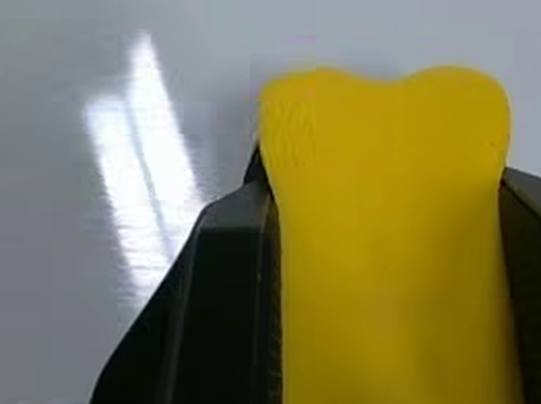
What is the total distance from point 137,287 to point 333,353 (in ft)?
0.102

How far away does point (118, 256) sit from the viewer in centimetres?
10.8

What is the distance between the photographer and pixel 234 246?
3.23 inches

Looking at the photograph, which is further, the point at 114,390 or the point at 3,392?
the point at 3,392

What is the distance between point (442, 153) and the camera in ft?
0.322

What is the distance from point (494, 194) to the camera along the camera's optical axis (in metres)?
0.096

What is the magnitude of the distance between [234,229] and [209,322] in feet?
0.052

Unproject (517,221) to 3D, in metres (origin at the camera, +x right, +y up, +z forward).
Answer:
(0.027, -0.002, 0.089)

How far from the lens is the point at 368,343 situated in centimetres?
8.9

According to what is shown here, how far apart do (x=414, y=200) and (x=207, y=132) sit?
3.3cm

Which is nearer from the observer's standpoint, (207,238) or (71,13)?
(207,238)

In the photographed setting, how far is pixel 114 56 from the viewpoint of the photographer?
0.114 m

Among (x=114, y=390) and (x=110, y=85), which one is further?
(x=110, y=85)

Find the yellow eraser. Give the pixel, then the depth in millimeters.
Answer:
[395,320], 90 millimeters

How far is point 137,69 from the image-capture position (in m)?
0.115

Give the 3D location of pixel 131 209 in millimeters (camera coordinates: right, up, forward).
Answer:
(-18, -1, 110)

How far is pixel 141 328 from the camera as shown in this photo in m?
0.076
